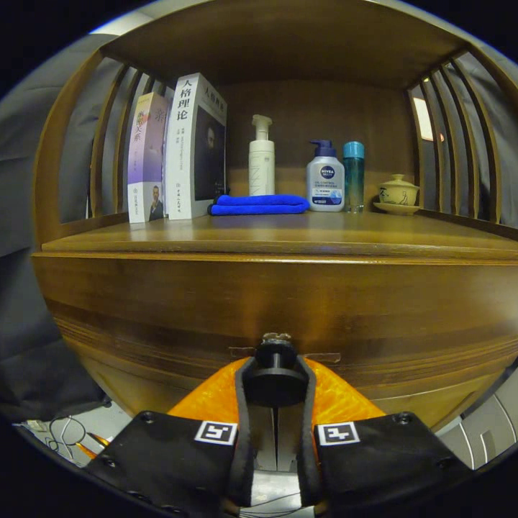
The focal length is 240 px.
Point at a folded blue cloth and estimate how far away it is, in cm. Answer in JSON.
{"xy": [258, 205], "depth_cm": 30.7}
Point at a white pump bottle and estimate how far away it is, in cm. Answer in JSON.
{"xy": [261, 158], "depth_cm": 33.4}
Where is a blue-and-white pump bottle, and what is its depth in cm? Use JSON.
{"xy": [325, 180], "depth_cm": 33.9}
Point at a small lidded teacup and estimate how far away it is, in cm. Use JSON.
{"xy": [397, 194], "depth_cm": 34.6}
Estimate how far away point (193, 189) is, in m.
0.28
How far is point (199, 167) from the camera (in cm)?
28.8
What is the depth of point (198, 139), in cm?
26.8
